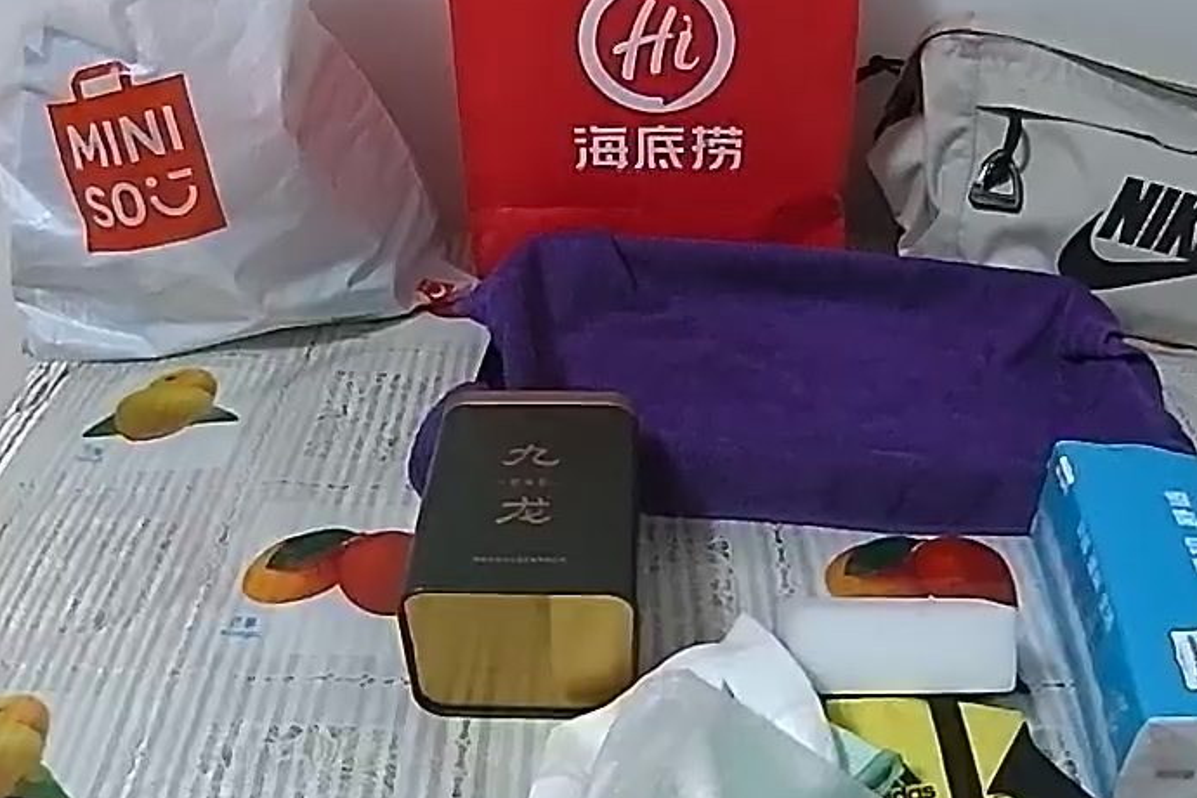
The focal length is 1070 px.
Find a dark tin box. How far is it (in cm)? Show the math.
Location: (523, 549)
Edges: (408, 552), (637, 557)
Span in pixels = sqrt((637 - 408)^2 + (557 - 552)^2) = 229 px
True span: about 7.8 cm
Depth = focal length * true span / span in pixels = 1070 * 7.8 / 229 = 36.4 cm
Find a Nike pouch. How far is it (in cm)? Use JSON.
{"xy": [1140, 196], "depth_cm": 56.1}
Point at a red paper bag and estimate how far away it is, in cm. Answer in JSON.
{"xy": [653, 40], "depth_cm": 53.6}
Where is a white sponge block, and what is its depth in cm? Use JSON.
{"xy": [899, 646], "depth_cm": 35.1}
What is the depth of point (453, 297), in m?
0.624
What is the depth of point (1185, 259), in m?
0.568
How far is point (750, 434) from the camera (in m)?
0.507
